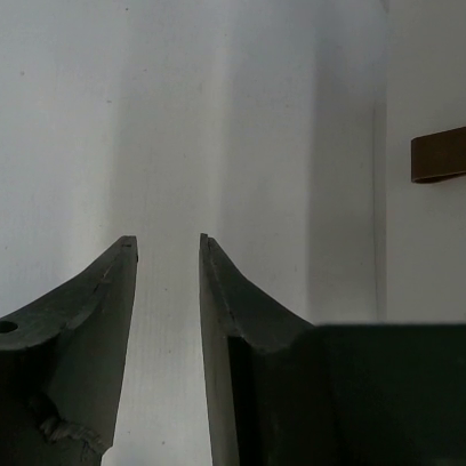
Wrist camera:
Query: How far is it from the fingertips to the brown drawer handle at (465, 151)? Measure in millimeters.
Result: 133
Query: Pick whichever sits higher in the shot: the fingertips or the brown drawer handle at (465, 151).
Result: the brown drawer handle at (465, 151)
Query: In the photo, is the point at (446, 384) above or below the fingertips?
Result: below
